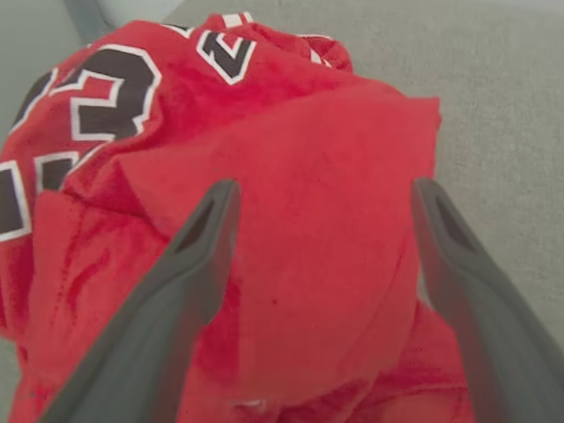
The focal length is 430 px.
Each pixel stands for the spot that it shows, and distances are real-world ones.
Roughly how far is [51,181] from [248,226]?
0.301 feet

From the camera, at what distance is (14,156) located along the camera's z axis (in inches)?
7.36

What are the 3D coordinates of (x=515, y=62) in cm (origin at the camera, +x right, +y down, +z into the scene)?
(16.3, -10.4, 27.5)

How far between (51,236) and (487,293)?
15.6 cm

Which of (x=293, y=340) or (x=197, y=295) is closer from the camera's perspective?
(x=197, y=295)

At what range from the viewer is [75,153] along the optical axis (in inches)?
7.29

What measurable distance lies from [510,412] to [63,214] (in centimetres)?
16.1

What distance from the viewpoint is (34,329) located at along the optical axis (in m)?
0.17

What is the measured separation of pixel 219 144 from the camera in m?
0.17

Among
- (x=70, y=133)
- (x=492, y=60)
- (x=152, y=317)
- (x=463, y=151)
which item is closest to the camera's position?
(x=152, y=317)

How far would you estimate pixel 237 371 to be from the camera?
131 mm

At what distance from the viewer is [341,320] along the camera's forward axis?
136 millimetres

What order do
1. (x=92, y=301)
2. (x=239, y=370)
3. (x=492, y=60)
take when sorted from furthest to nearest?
1. (x=492, y=60)
2. (x=92, y=301)
3. (x=239, y=370)

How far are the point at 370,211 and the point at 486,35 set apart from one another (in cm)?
22.7

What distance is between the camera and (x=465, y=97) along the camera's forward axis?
10.18 inches

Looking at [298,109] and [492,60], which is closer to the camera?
[298,109]

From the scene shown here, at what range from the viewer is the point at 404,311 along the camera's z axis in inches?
5.53

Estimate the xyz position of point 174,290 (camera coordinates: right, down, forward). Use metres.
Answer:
(-0.018, 0.013, 0.078)

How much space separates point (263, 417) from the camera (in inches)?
5.96

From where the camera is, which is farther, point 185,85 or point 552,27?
point 552,27

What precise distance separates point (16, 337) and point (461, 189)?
21.2cm

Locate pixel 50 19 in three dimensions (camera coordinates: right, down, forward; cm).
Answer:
(-33.8, -28.0, 63.9)

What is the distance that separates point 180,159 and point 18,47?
0.59 meters
